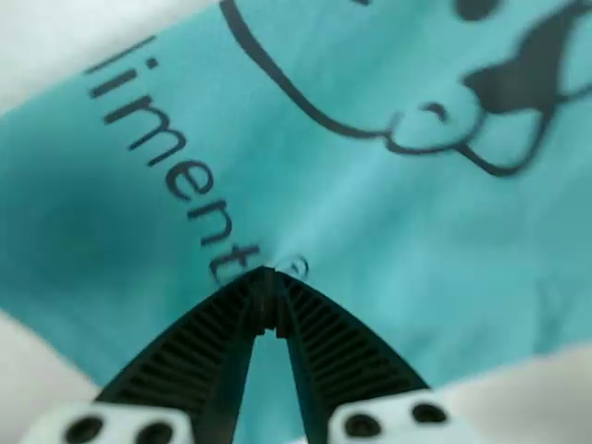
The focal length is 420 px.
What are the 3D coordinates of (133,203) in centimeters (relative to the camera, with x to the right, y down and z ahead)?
(-4.7, -0.5, 12.1)

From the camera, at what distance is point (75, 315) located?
0.447 feet

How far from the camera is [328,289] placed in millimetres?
141

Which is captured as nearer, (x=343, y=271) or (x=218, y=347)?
(x=218, y=347)

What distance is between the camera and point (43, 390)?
0.152m

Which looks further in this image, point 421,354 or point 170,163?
point 421,354

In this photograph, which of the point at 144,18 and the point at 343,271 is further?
the point at 343,271

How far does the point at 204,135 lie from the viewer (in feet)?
0.374

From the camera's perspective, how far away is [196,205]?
0.123m

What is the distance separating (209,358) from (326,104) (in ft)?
0.234

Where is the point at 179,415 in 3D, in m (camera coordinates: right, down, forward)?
(-0.021, 0.034, 0.074)

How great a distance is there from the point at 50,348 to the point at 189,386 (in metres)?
0.086

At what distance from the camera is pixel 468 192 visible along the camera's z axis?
131 mm

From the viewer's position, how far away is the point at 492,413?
175 mm

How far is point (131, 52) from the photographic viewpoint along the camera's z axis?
10.5 centimetres

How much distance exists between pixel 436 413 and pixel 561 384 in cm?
12.7

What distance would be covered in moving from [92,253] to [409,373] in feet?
0.315
